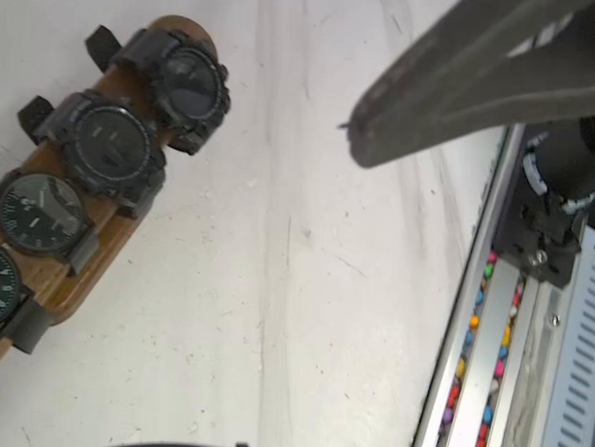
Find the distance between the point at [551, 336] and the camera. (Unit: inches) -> 15.7 inches
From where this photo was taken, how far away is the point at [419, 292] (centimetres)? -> 37.8 centimetres
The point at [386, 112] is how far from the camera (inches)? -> 3.2 inches
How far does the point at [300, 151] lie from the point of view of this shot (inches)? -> 15.6 inches
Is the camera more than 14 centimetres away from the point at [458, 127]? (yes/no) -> no
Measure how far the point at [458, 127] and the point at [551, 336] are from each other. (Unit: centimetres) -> 36.2 centimetres
